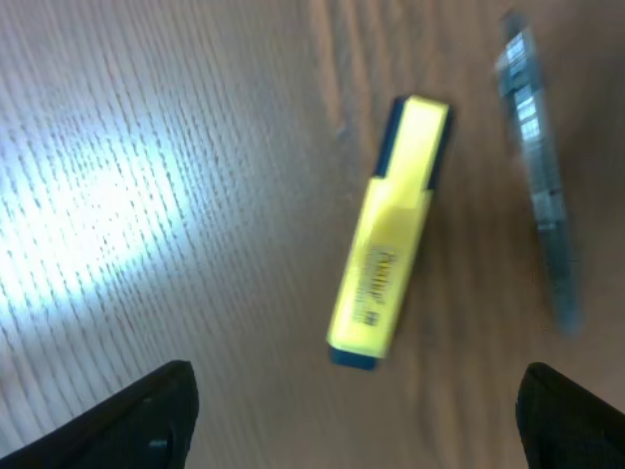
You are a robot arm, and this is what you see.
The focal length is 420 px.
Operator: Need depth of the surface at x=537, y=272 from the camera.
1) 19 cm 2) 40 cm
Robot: 1) 19 cm
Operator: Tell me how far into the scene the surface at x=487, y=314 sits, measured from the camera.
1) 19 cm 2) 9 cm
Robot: 1) 19 cm
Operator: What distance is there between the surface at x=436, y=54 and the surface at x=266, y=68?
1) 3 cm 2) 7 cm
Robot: 2) 7 cm
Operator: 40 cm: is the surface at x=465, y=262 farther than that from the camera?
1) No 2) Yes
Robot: 1) No
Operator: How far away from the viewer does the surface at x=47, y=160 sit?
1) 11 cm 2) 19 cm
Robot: 2) 19 cm
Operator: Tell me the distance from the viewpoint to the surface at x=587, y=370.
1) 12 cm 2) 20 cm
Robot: 2) 20 cm
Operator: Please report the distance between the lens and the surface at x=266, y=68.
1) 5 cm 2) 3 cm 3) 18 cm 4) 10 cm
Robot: 3) 18 cm
